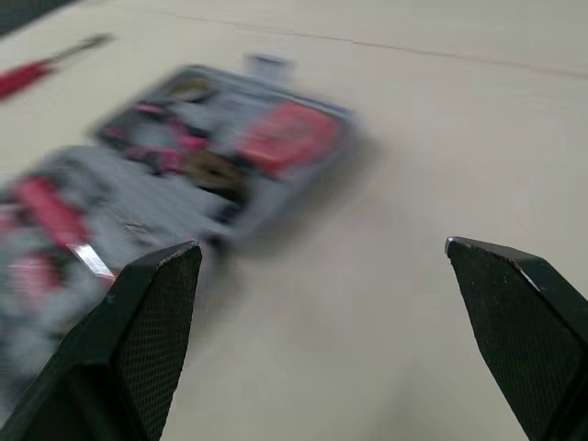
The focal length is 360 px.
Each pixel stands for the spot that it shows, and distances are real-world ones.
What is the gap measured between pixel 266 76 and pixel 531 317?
0.253 metres

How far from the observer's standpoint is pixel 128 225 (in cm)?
21.9

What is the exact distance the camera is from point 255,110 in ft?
0.879

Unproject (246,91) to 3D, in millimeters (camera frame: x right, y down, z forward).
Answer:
(-39, -104, 286)

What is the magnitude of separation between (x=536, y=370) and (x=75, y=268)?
223 mm

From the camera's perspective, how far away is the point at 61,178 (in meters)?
0.280

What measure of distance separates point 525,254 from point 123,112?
0.323 meters

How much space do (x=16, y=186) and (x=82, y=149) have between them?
0.180ft

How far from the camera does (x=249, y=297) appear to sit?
17.9 cm

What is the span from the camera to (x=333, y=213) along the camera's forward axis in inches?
7.90

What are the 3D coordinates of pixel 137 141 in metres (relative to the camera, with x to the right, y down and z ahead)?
(-0.128, -0.065, 0.288)

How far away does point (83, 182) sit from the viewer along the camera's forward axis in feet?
0.868

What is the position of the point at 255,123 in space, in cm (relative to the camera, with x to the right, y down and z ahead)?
(-2.8, -6.8, 25.0)

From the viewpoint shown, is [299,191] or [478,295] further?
[299,191]

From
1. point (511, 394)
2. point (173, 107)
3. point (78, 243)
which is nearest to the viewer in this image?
point (511, 394)

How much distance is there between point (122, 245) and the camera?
0.208 meters

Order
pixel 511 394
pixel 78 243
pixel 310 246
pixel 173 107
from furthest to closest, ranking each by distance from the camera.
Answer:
pixel 173 107
pixel 78 243
pixel 310 246
pixel 511 394

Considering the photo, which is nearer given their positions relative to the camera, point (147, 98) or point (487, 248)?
point (487, 248)

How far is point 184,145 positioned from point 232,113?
0.047 meters

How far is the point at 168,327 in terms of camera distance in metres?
0.075

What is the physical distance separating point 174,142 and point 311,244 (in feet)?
0.469

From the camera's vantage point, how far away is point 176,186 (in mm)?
229
